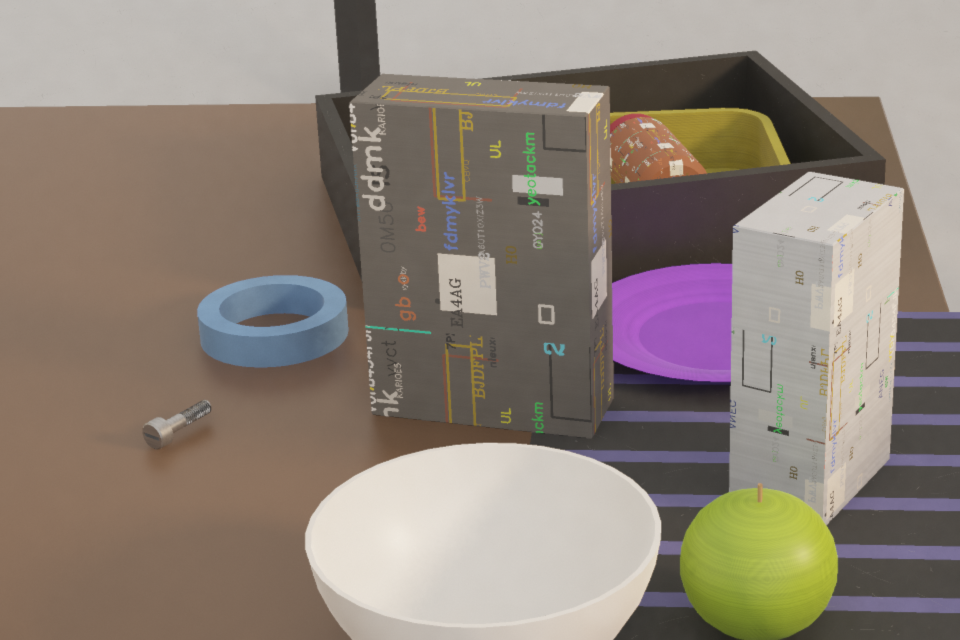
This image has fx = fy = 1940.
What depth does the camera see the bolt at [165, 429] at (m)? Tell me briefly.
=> 1.25 meters from the camera.
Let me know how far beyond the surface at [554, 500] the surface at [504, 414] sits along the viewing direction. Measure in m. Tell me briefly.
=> About 0.18 meters further away.
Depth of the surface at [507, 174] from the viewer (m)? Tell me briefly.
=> The surface at [507, 174] sits about 1.18 meters away.
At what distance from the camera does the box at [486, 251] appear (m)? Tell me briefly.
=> It's 1.21 meters away.
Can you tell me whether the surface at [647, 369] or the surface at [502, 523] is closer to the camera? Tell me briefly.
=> The surface at [502, 523] sits closer.
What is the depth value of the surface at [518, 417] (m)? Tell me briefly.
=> The surface at [518, 417] sits about 1.25 meters away.
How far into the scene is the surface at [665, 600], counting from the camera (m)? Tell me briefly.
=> I'd estimate 1.07 meters.
